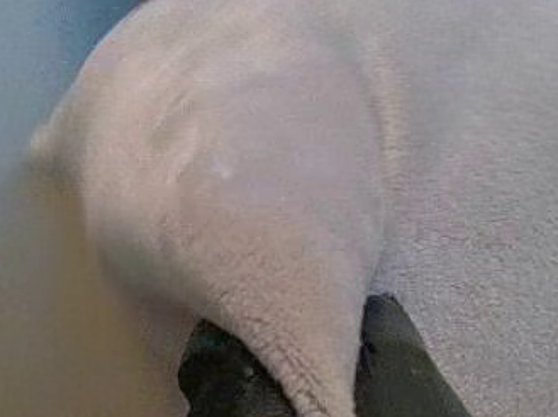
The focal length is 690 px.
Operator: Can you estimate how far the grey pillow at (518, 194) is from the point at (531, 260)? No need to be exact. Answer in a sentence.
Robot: The distance of the point at (531, 260) from the grey pillow at (518, 194) is about 1 cm.
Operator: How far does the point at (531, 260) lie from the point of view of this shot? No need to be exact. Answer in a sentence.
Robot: The camera is separated from the point at (531, 260) by 10 cm.
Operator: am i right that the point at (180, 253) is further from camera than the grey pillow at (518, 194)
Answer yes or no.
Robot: no
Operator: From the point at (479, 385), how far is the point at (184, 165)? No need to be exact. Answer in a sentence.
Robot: Measured point to point, the point at (479, 385) and the point at (184, 165) are 5 cm apart.
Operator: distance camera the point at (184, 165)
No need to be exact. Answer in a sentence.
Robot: The camera is separated from the point at (184, 165) by 9 cm.
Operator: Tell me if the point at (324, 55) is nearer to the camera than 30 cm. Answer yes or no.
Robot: yes
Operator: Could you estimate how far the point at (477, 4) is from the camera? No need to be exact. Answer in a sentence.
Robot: The depth of the point at (477, 4) is 14 cm.
